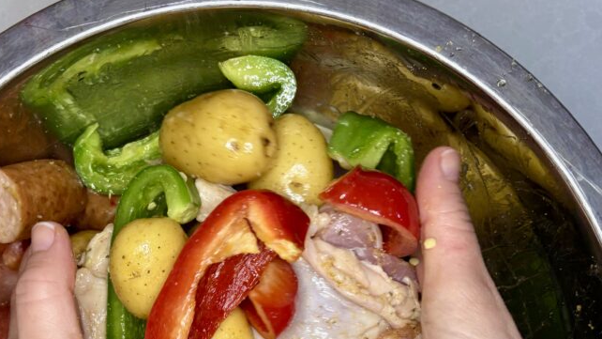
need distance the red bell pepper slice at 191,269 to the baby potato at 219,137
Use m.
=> ~0.057 m.
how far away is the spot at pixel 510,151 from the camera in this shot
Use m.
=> ~0.560 m.
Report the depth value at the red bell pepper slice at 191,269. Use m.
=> ~0.555 m.
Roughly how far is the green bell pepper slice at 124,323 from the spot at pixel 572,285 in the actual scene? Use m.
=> ~0.194 m.
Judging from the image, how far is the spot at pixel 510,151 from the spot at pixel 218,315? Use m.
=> ~0.141 m.
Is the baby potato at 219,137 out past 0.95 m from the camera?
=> No.
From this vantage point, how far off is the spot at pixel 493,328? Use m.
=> ~0.544 m.
